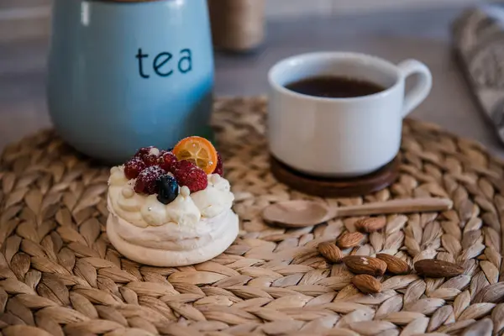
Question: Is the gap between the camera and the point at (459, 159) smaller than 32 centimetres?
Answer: No.

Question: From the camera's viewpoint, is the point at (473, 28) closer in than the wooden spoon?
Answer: No.

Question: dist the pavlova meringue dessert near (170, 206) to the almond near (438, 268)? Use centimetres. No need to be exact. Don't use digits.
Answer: Sixteen centimetres.

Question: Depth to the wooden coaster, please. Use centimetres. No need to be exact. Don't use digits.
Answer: Seventy-two centimetres.

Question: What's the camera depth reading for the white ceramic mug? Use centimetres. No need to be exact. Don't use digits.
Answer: Sixty-nine centimetres.

